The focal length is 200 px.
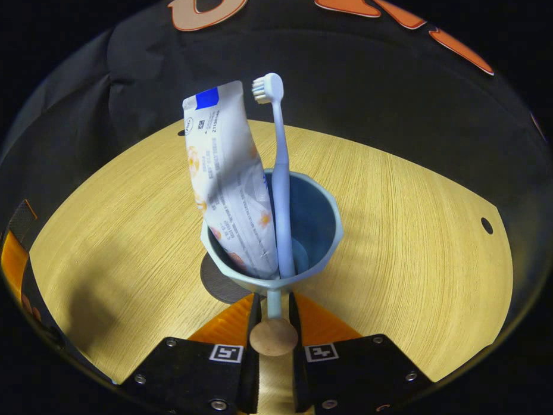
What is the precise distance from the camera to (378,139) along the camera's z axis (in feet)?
1.198

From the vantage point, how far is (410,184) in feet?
0.980

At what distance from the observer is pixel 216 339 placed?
68mm

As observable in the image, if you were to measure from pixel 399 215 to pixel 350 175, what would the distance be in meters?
0.113

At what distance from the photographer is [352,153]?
36.4 cm

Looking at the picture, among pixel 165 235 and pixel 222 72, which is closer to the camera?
pixel 165 235

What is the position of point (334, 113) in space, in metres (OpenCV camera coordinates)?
(0.131, -0.241, 0.370)

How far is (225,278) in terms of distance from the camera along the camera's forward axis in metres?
0.169

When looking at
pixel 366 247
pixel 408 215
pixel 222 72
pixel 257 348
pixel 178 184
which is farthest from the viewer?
pixel 222 72

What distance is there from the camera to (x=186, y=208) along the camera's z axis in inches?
9.78

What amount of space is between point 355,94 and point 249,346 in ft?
1.492

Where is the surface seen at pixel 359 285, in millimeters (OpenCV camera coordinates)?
(88, 92, 172)

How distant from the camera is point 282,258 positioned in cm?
10.7

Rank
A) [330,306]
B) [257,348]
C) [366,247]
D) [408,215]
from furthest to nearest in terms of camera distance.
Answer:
[408,215]
[366,247]
[330,306]
[257,348]

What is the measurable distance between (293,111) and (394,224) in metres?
0.362

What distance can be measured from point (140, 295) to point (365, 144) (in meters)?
0.523

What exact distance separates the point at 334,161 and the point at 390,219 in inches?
6.32

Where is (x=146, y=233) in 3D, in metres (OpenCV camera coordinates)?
(-0.176, 0.038, 0.214)

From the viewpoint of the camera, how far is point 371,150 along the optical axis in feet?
1.248

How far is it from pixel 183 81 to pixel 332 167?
19.33 inches

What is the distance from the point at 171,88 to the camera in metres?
0.396

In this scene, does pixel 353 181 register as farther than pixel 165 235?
Yes

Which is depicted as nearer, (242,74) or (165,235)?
(165,235)
